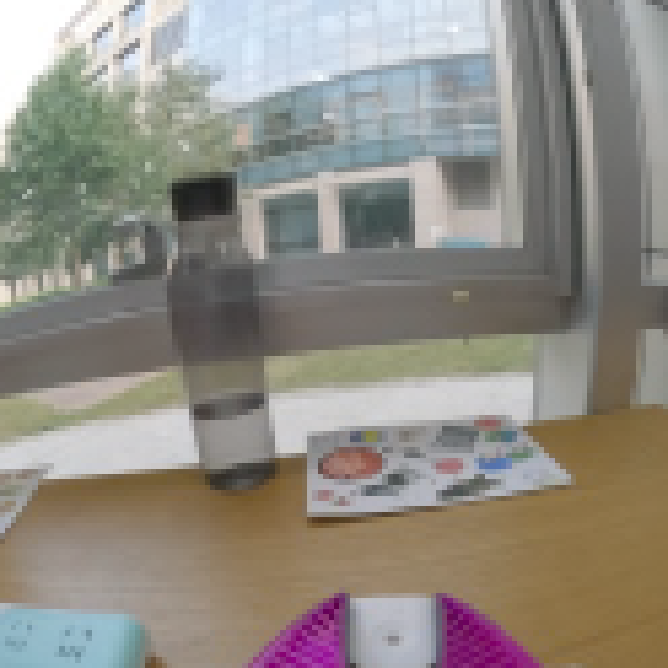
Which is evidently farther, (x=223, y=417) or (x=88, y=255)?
(x=88, y=255)

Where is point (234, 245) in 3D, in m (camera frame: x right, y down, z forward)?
(-0.076, -0.069, 0.352)

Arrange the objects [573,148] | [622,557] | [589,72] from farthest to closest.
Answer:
[573,148] → [589,72] → [622,557]

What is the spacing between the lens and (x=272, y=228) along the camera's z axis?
517mm

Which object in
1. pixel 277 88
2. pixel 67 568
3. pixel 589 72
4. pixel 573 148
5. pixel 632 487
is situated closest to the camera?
pixel 67 568

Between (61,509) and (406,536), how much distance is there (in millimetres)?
312

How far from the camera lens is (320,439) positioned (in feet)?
1.475

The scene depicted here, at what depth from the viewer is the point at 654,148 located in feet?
3.878

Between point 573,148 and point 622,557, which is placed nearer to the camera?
point 622,557

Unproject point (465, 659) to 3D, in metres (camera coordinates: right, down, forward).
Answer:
(0.030, 0.077, 0.089)

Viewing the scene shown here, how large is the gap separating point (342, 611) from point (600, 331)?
43.2cm

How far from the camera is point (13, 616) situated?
18.4cm

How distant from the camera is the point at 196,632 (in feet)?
0.711

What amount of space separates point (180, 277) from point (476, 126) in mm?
375

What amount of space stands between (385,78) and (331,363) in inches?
14.54

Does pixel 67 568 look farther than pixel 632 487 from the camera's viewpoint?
No

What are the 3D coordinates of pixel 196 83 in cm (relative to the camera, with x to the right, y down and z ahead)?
(-16.5, -29.8, 47.7)

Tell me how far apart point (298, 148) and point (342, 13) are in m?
0.187

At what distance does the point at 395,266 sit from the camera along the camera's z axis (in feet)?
1.589

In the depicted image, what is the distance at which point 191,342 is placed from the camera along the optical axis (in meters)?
0.354

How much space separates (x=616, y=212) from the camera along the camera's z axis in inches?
16.16

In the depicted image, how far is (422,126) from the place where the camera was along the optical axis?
500mm

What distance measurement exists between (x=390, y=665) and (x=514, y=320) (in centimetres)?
44.0
